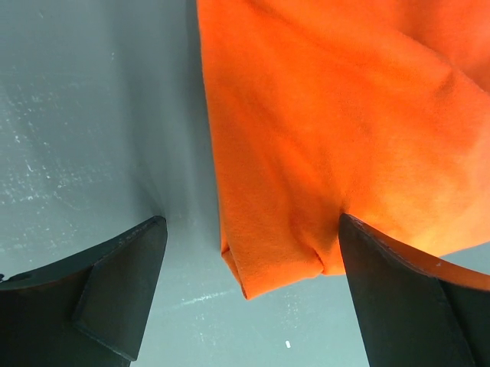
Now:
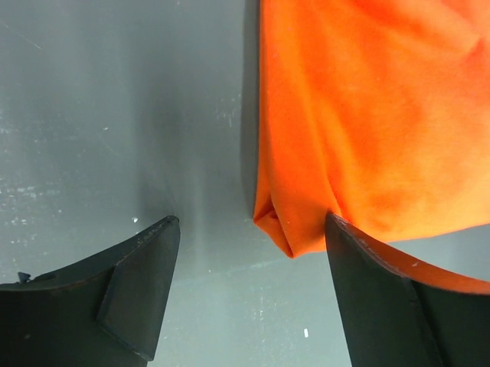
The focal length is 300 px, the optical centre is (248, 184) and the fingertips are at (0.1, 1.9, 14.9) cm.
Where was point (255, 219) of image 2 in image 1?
[222, 252]
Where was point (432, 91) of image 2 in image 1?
[397, 128]
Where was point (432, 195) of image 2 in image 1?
[404, 229]
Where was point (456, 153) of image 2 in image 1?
[429, 189]
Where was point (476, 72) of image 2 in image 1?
[447, 107]
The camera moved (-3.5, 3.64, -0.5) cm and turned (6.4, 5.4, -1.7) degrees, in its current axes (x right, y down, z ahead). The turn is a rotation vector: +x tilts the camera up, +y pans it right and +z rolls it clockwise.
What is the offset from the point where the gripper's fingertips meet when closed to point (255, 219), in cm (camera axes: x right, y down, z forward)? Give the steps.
Same point in image 1: (222, 252)
Lens distortion: small
Corrected for the turn = (222, 252) rotated by (-6.4, -5.4, 1.7) degrees = (189, 288)
Disparity in y = 288 - 219 = 69 px
Pixels from centre = 288 - 184 = 104 px
Depth = (focal length × move down - pixels from centre × move ahead) / disparity = (300 × 3.64 - 104 × (-0.5)) / 69 = (1092 - (-52)) / 69 = 1144 / 69 = 16.6 cm
Right of the camera = (x - centre x) × depth / focal length = (255 - 248) × 16.6 / 300 = 0.4 cm
Down from the camera = (y - centre y) × depth / focal length = (219 - 184) × 16.6 / 300 = 1.9 cm
From the fingertips = (right, down, depth) - fingertips = (0.4, 1.9, 16.6) - (0.1, 1.9, 14.9) = (0.3, 0.0, 1.7) cm
Is that point where the fingertips would close? maybe
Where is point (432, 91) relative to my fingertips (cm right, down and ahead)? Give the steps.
Same point in image 1: (397, 128)
Lens distortion: small
Corrected for the turn = (397, 128) rotated by (-6.4, -5.4, 1.7) degrees = (363, 167)
Disparity in y = 167 - 91 = 76 px
Pixels from centre = 167 - 184 = -17 px
Depth = (focal length × move down - pixels from centre × move ahead) / disparity = (300 × 3.64 - (-17) × (-0.5)) / 76 = (1092 - 8.5) / 76 = 1083.5 / 76 = 14.3 cm
Right of the camera = (x - centre x) × depth / focal length = (432 - 248) × 14.3 / 300 = 8.8 cm
Down from the camera = (y - centre y) × depth / focal length = (91 - 184) × 14.3 / 300 = -4.4 cm
From the fingertips = (right, down, depth) - fingertips = (8.8, -4.4, 14.3) - (0.1, 1.9, 14.9) = (8.7, -6.3, -0.6) cm
Is that point where the fingertips would close? no
